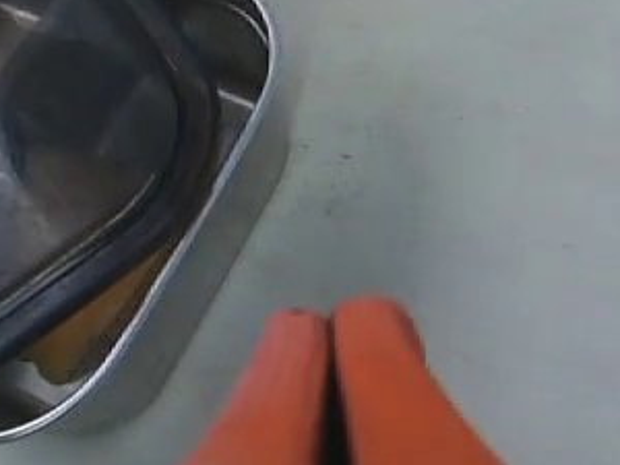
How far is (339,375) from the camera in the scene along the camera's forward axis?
0.331ft

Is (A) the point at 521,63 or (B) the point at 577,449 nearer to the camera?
(B) the point at 577,449

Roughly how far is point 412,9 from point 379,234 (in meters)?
0.084

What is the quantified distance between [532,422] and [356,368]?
8.02 inches

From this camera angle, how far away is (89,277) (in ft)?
0.785

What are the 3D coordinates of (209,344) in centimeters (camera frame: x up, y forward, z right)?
(-3.4, 32.1, -3.1)

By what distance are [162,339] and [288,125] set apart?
0.270 feet

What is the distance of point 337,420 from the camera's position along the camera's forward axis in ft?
0.335

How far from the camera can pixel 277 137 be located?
1.106 ft

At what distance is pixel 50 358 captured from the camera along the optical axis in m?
0.319

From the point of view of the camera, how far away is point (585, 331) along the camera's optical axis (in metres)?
0.297

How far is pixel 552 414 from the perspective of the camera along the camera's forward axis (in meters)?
0.291

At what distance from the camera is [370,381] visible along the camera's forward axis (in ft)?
0.323

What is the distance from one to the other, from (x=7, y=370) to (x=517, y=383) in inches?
6.15

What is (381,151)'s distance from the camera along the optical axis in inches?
13.04

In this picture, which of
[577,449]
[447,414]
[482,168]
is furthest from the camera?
[482,168]

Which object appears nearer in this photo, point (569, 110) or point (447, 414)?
point (447, 414)

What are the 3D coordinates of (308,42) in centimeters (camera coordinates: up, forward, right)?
(6.7, 35.2, 0.0)

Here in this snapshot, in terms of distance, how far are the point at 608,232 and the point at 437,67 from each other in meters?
0.079

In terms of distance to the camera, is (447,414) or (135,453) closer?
(447,414)

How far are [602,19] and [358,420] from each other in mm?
270

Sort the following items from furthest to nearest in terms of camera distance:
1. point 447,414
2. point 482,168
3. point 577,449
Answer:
point 482,168 > point 577,449 > point 447,414

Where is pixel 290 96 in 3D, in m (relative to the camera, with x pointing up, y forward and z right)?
(0.047, 0.346, -0.007)
